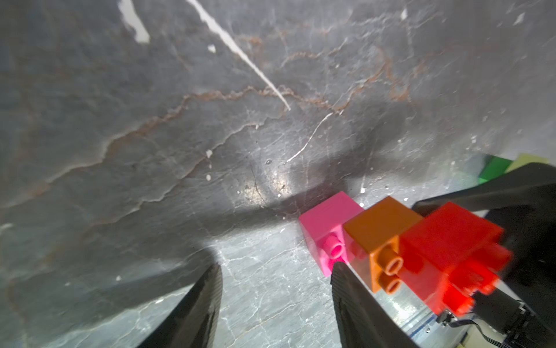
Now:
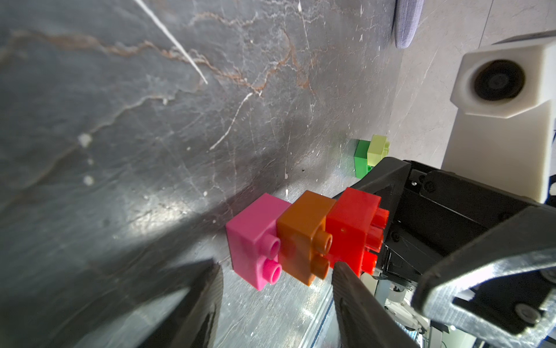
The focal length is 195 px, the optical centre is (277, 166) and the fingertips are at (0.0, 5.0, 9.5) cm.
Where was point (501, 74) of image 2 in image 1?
out of view
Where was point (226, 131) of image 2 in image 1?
[302, 147]
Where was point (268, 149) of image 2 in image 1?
[344, 163]
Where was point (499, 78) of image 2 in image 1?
out of view
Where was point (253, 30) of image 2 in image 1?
[340, 55]
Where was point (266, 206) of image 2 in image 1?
[330, 214]
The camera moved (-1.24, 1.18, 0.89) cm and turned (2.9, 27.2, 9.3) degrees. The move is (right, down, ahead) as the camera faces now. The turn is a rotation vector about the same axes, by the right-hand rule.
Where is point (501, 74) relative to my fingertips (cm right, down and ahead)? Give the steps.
Same point in image 1: out of view, so can't triangulate
Depth by eye ≈ 9.9 cm
Right of the camera ≈ 11.4 cm
Down from the camera ≈ -4.4 cm
From the fingertips = (right, down, depth) - fingertips = (11.4, -4.4, 9.9) - (0.0, 5.0, 9.5) = (11.4, -9.4, 0.4) cm
If I closed now, would that point be between the fingertips? no
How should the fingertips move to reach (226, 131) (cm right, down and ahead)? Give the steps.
Same point in image 1: (302, 147)
Lens distortion: small
With the camera's turn undone = (302, 147) rotated by (-2.9, -27.2, -9.3) degrees = (204, 160)
Shift in y = 160 - 131 = 29 px
Pixels from centre = 160 - 166 = -6 px
Depth = (focal length · move down - pixels from centre · move ahead) / shift = (195 · 1.18 - (-6) · 0.89) / 29 = (230.1 - (-5.34)) / 29 = 235.44 / 29 = 8.1 cm
Right of the camera = (x - centre x) · depth / focal length = (226 - 277) · 8.1 / 195 = -2.1 cm
Down from the camera = (y - centre y) · depth / focal length = (131 - 166) · 8.1 / 195 = -1.5 cm
From the fingertips = (right, down, depth) - fingertips = (-2.1, -1.5, 8.1) - (0.0, 5.0, 9.5) = (-2.1, -6.5, -1.4) cm
If I closed now, would that point be between the fingertips? no
